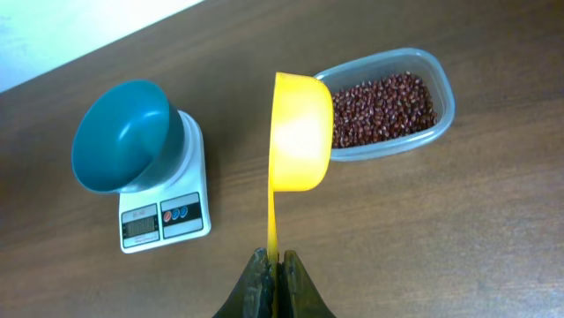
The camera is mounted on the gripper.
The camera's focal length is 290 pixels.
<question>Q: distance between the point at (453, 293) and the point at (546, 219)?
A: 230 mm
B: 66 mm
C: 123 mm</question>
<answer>C</answer>
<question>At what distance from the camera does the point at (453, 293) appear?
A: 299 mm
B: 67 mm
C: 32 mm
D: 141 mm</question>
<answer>A</answer>
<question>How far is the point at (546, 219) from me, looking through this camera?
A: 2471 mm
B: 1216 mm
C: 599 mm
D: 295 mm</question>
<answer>D</answer>
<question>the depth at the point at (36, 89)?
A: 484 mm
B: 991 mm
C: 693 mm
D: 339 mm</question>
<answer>C</answer>
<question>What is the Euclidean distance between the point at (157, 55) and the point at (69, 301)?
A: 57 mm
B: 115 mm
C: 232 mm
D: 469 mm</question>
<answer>D</answer>
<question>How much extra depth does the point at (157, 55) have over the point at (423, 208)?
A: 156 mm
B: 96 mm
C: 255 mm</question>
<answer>C</answer>
